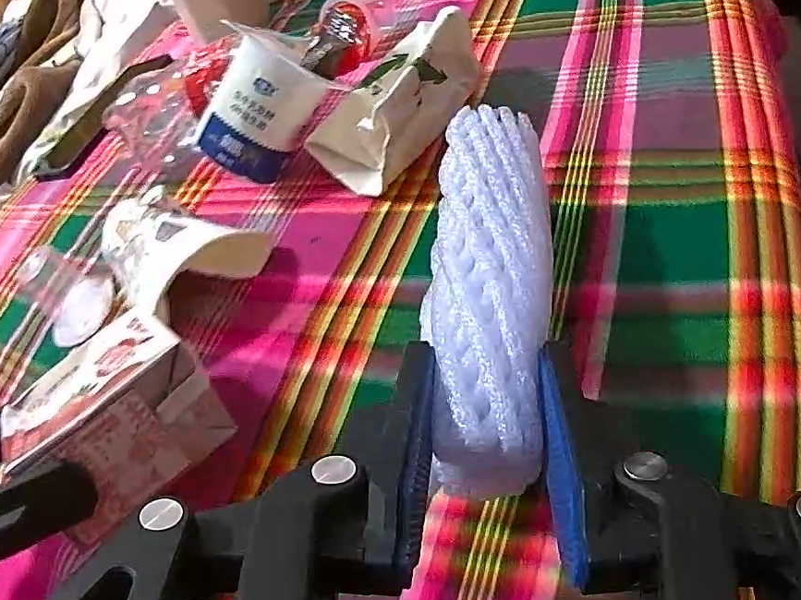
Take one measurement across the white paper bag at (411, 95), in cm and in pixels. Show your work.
Physical size ≈ 8.8 cm
Opposite edges: (333, 174), (470, 37)
Size in pixels = sqrt((470 - 333)^2 + (174 - 37)^2) = 194 px
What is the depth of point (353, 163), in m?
0.251
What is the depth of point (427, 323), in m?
0.130
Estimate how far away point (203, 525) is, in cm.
6.6
